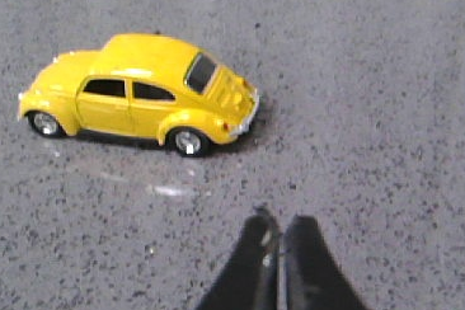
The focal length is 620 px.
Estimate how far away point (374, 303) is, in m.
0.215
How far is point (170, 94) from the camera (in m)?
0.269
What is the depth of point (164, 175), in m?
0.271
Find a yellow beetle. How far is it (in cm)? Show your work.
Location: (150, 85)
Edge pixels: (37, 77), (257, 107)
Apparent span = √((257 - 37)² + (107 - 77)²) = 222 px
Physical span ≈ 10.4 cm
Distance = focal length · physical span / apparent span = 620 · 10.4 / 222 = 29.0 cm
